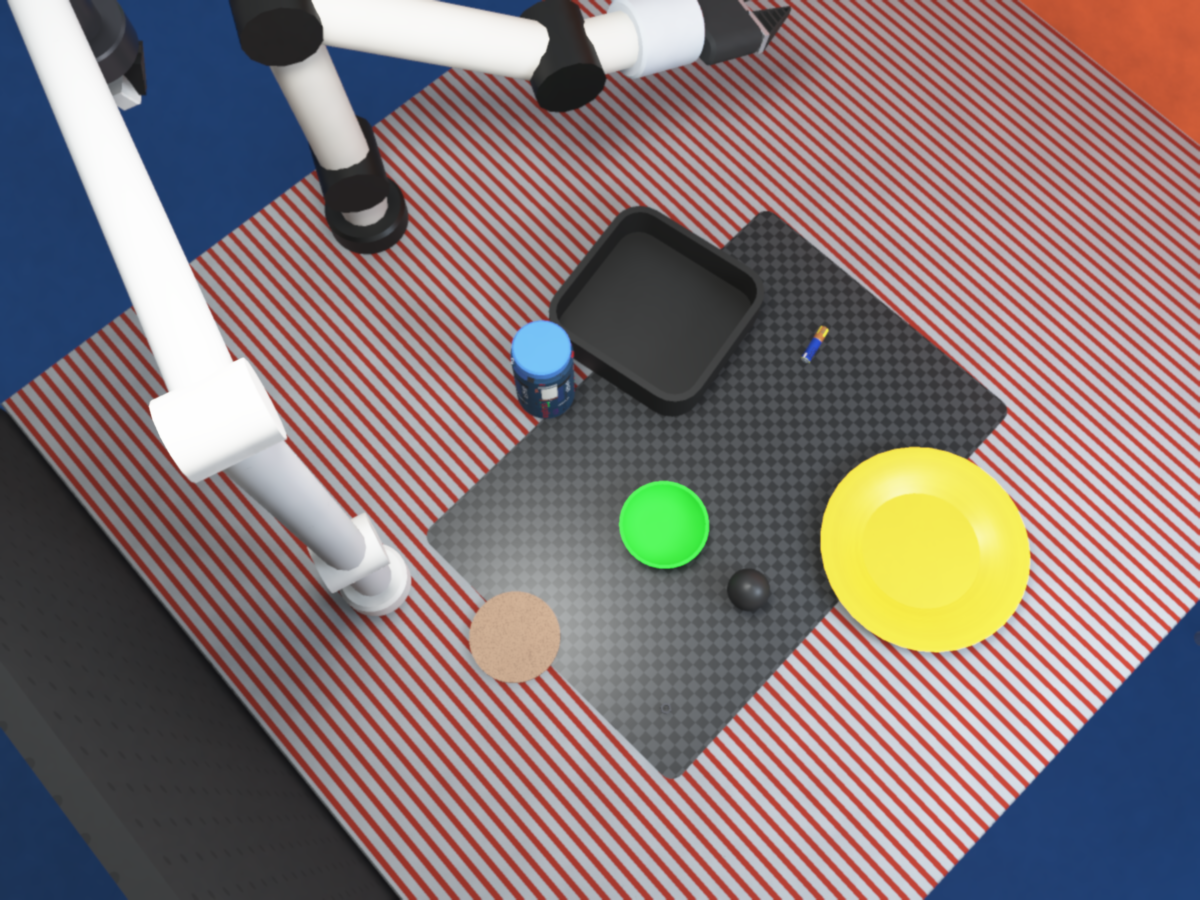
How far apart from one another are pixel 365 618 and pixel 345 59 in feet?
5.12

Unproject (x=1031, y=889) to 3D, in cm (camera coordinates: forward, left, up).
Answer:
(180.8, -70.6, -71.9)

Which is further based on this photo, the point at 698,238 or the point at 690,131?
the point at 690,131

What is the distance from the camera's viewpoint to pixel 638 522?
1141 mm

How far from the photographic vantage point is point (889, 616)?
1106 mm

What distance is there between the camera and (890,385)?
3.922 feet

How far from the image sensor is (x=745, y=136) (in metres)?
1.29

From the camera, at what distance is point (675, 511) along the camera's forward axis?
1.15 m

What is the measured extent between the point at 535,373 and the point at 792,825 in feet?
1.63

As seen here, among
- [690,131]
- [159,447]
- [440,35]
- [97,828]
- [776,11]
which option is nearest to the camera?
[97,828]

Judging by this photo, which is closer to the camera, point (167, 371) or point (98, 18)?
point (167, 371)

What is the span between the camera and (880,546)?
113.6 centimetres

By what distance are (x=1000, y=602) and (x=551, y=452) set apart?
0.48 meters

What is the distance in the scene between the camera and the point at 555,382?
3.551ft

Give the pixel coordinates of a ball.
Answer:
[748, 589]

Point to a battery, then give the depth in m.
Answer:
(814, 344), 1.198 m

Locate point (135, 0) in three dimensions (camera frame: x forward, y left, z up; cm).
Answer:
(233.2, 98.1, 94.9)

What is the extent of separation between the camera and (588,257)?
1.19 metres

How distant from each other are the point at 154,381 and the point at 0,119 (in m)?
1.41
